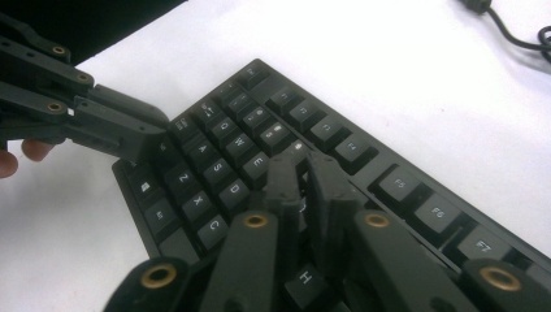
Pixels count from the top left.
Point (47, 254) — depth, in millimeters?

Estimated at 178 millimeters.

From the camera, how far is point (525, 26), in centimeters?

Estimated at 19 centimeters.

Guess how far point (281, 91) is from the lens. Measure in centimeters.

The camera is 18 centimeters from point (281, 91).

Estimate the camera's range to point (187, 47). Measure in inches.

Roughly 11 inches.

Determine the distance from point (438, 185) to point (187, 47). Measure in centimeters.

It comes to 25 centimeters.

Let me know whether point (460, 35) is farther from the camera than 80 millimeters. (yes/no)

Yes.

